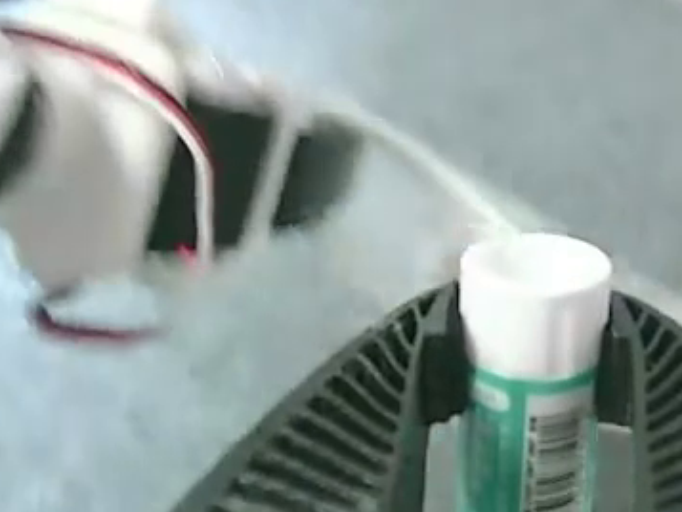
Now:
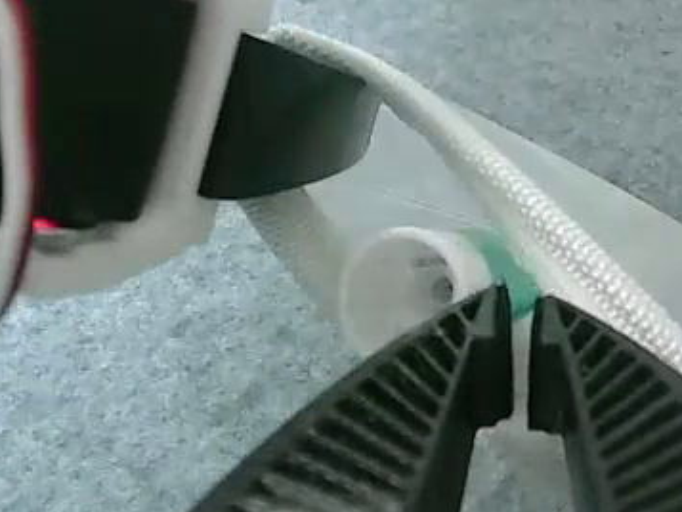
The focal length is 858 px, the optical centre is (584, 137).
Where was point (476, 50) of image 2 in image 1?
[406, 60]
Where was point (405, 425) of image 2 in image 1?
on the gripper
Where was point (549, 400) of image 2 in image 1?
on the gripper
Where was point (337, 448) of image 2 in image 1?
on the gripper
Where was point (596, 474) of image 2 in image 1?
on the gripper
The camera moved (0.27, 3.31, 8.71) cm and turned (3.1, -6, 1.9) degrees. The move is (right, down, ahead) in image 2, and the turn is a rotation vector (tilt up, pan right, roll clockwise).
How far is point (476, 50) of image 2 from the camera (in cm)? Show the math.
Same point in image 1: (406, 60)
Lens distortion: small
Corrected for the turn = (406, 60) rotated by (-3.1, 6, -1.9) degrees = (497, 112)
Disparity in y = 112 - 50 = 62 px
Pixels from centre = 112 - 137 = -25 px
Depth = (focal length · move down - pixels from centre · move ahead) / disparity = (858 · 3.31 - (-25) · 8.71) / 62 = (2839.98 - (-217.75)) / 62 = 3057.73 / 62 = 49.3 cm
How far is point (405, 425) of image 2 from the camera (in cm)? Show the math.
Same point in image 1: it moves with the camera, so can't triangulate
Estimated depth ≈ 9.7 cm
